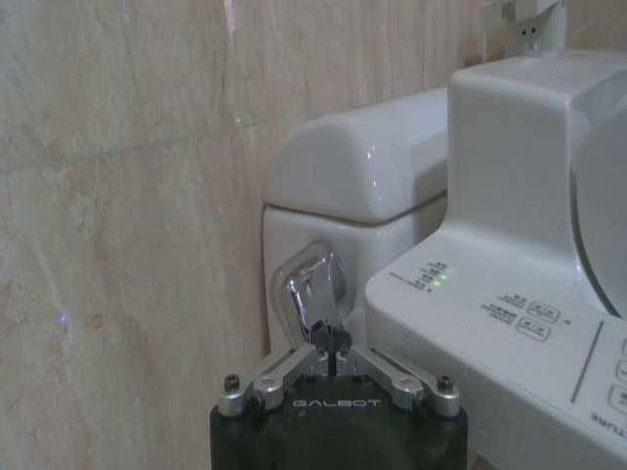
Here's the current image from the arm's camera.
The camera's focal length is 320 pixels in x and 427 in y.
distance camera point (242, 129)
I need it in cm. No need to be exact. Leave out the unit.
32

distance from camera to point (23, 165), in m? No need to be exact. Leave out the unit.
0.21

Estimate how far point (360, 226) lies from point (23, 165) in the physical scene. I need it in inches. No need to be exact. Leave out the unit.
9

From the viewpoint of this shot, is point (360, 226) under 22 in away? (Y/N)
Y

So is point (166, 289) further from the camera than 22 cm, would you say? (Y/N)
Y

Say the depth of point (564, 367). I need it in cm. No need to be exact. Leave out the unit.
14

